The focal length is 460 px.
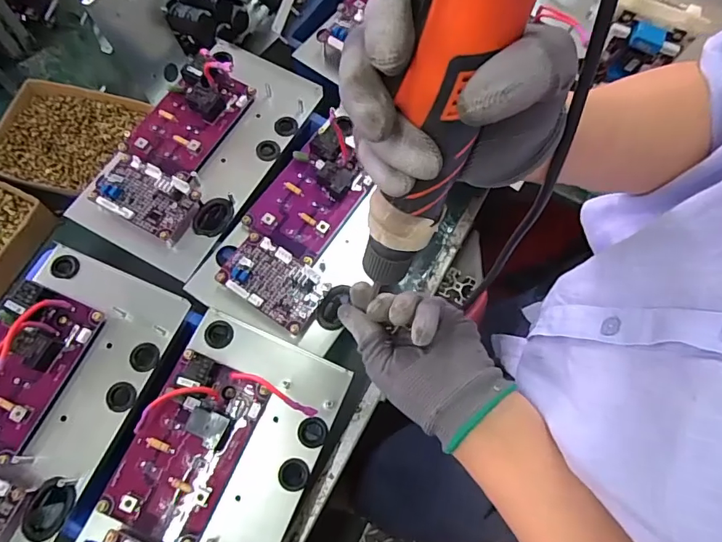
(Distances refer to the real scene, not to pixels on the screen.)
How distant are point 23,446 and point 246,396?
0.595 ft

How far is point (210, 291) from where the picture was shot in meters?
0.44

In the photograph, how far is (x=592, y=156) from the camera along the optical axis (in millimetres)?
290

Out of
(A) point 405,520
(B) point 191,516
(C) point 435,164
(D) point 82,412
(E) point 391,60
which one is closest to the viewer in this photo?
(E) point 391,60

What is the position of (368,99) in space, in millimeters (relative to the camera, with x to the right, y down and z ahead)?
(3, -67, 182)

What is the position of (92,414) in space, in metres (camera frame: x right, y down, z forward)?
(-0.236, 0.127, 0.408)

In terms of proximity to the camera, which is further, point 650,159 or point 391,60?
point 650,159

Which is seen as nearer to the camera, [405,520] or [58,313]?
[58,313]

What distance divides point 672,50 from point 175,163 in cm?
64.0

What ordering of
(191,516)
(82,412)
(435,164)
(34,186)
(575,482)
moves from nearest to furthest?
(435,164) < (575,482) < (191,516) < (82,412) < (34,186)

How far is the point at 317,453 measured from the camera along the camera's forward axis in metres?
0.40

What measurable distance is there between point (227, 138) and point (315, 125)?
102 millimetres

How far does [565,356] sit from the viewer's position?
31.9 cm

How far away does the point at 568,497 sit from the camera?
0.28m

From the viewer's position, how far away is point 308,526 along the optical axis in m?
0.47

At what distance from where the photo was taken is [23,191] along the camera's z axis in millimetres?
541

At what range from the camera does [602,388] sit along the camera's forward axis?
11.07 inches

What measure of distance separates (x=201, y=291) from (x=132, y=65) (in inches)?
16.68

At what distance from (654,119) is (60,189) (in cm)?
59.8

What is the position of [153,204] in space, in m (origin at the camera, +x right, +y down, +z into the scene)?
(-0.201, -0.064, 0.449)

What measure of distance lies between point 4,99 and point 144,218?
1.269 feet

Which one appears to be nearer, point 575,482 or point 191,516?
point 575,482

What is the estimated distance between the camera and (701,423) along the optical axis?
0.22 meters
